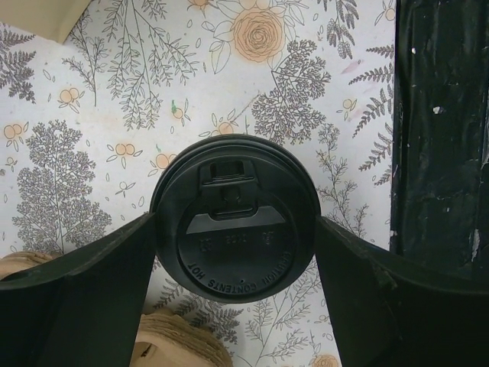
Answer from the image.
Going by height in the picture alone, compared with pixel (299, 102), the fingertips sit lower.
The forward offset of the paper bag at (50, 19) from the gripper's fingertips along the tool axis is 14 cm.
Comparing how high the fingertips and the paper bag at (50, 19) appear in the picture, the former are lower.
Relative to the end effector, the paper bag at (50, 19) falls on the left.
